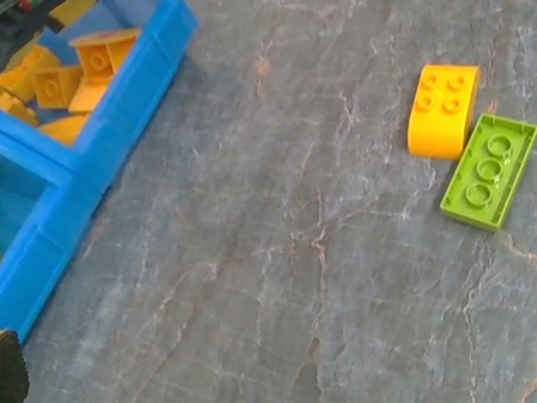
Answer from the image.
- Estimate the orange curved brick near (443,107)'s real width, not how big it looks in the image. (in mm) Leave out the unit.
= 32
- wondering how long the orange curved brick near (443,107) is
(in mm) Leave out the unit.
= 59
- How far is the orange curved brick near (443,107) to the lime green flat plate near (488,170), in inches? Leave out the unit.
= 1.8
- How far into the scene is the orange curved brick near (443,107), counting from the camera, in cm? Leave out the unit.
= 32.1
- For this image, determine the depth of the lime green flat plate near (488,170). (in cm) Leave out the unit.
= 30.3
